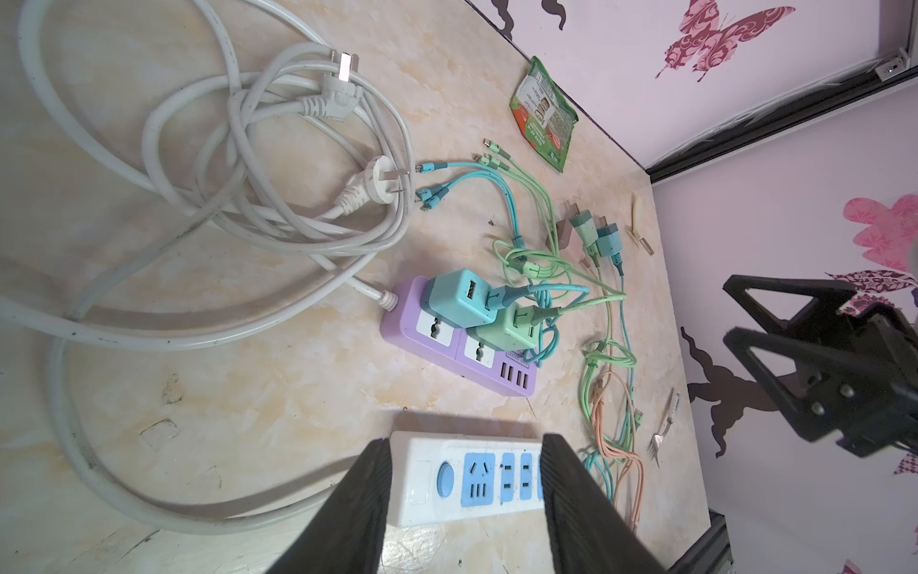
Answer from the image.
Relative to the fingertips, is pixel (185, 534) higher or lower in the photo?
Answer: Lower.
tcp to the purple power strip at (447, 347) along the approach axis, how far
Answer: 5.6 inches.
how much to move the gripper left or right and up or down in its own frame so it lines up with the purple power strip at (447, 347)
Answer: 0.4 inches to the left, then 3.0 inches down.
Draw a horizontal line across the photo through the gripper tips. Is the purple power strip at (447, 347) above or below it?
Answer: Above.
